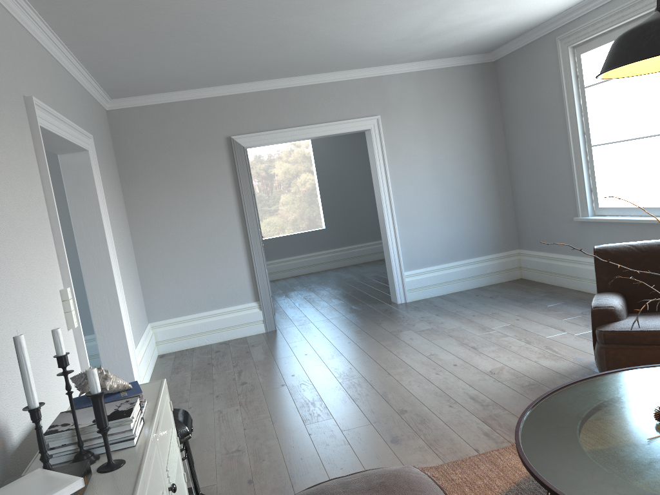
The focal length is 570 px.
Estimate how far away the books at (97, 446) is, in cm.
188.7
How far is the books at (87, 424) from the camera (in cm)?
187.9
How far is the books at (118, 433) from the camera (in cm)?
187.5
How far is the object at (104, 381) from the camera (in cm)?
209.1
